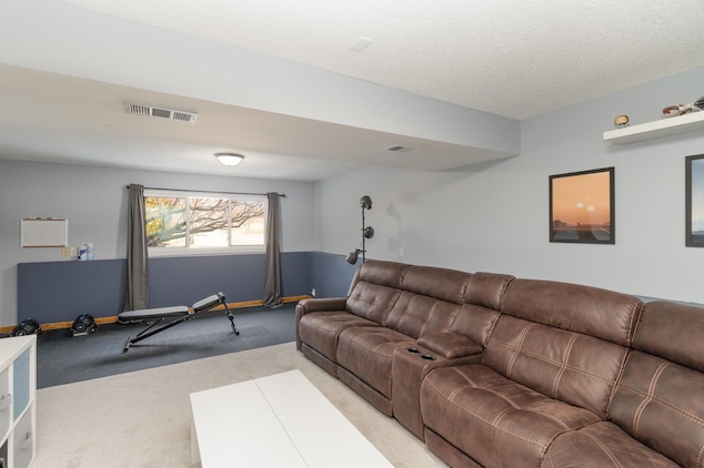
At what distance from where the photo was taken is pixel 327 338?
3344 mm

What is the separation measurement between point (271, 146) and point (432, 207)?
2208 mm

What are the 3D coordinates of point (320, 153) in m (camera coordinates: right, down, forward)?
(-0.32, -0.80, 3.38)

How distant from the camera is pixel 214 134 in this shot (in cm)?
271

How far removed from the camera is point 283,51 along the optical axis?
6.92 feet

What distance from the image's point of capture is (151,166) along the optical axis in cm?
546

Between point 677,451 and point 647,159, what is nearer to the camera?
point 677,451

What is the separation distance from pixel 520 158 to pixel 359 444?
9.85 feet

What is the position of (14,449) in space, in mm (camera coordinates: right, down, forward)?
(-1883, 1207, 1887)

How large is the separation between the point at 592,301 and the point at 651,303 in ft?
0.90

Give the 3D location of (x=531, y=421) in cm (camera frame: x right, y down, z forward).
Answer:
(90, 94, 169)

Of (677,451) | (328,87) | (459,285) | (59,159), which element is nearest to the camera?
(677,451)

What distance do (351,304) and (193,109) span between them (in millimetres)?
2751

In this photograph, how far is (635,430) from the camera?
1.64 meters

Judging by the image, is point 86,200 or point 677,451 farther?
point 86,200

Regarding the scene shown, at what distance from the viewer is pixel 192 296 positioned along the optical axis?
5.99 m

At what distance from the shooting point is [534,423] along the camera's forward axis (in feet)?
5.50

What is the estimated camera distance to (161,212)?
19.6ft

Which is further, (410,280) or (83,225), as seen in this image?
(83,225)

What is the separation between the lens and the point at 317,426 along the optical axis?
182 cm

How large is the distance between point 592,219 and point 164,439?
3.71 m

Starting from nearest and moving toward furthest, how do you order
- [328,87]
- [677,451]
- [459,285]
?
1. [677,451]
2. [328,87]
3. [459,285]

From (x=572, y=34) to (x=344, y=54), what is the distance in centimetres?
131
